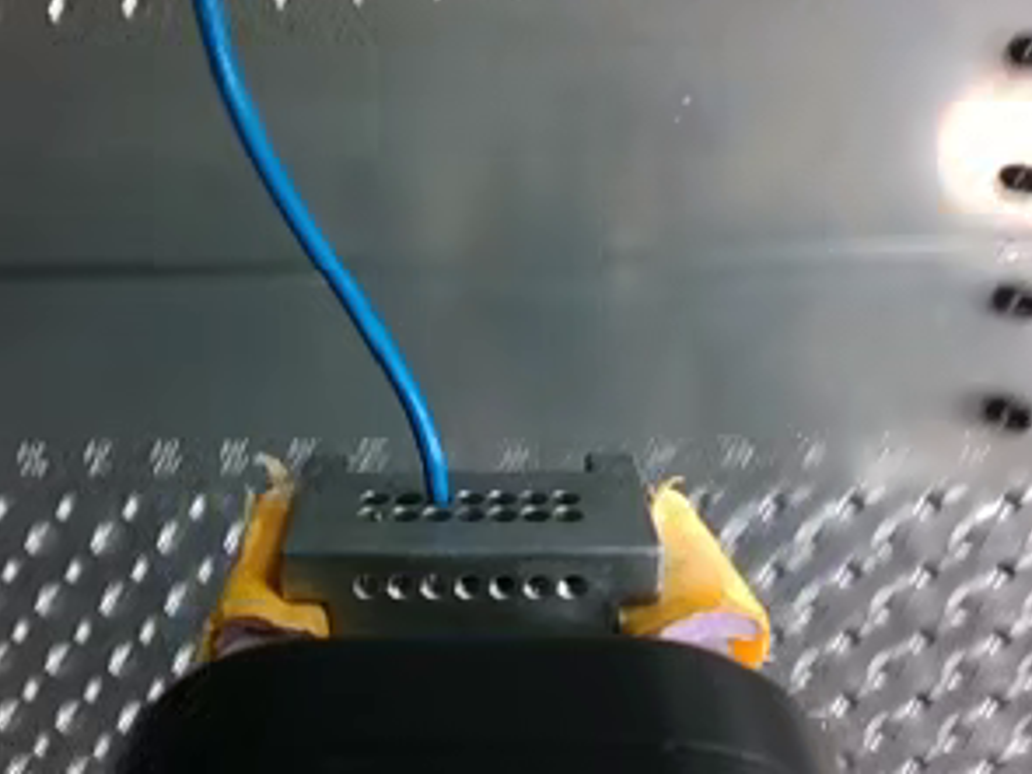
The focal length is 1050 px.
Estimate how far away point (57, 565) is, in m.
0.314
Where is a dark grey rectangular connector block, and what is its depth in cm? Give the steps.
Position in the image: (516, 562)
Edges: (284, 549), (655, 545)
Span in the image = sqrt((655 - 284)**2 + (549 - 545)**2) = 371 px
Physical span ~ 4.3 cm
Distance = focal length * physical span / span in the image = 1050 * 4.3 / 371 = 12.2 cm
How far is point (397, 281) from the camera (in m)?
0.281
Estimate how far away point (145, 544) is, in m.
0.309
